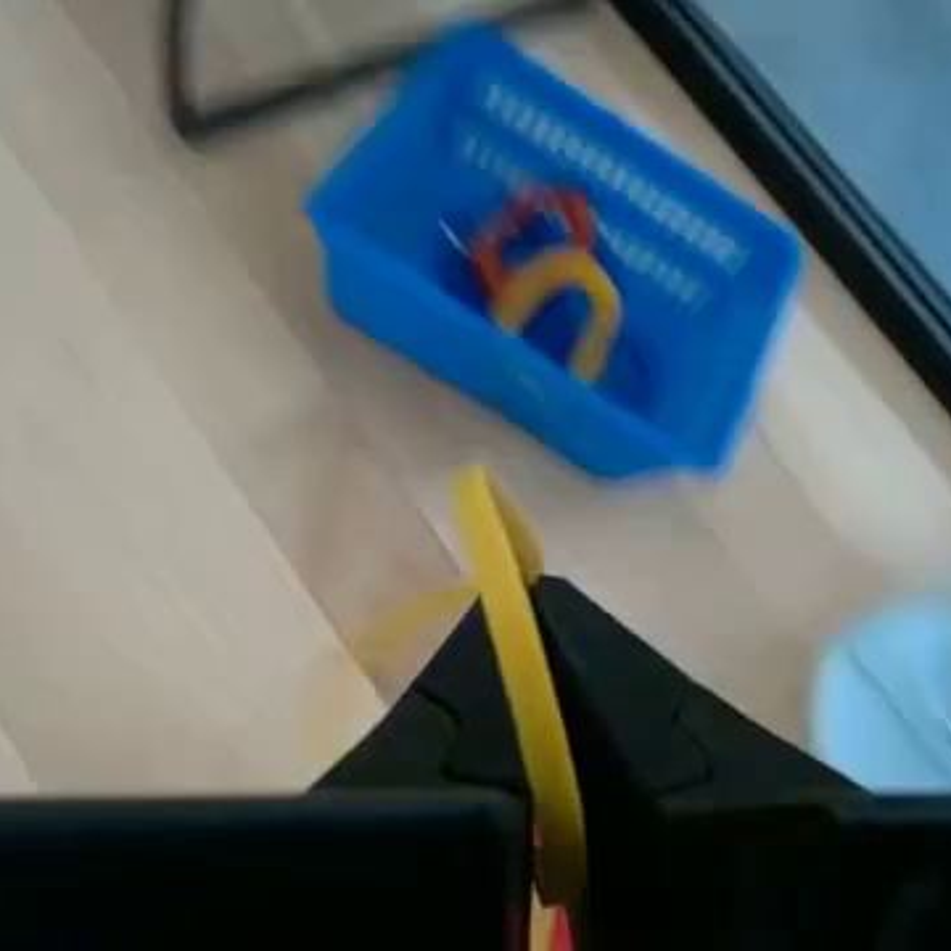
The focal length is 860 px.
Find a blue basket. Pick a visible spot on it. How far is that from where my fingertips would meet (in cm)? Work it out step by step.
Where the fingertips would meet: pixel (539, 618), depth: about 10.9 cm
Blue basket: pixel (487, 130), depth: about 33.3 cm
Ahead = object depth - fingertip depth = 33.3 - 10.9 = 22.4 cm
Right of the fingertips: about 0.2 cm
Down from the fingertips: about -15.1 cm
Total distance = sqrt(ahead^2 + right^2 + down^2) = sqrt(22.4^2 + 0.2^2 + (-15.1)^2) = 27.0 cm
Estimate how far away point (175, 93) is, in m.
0.325
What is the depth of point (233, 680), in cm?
26.0
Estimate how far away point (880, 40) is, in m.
1.950
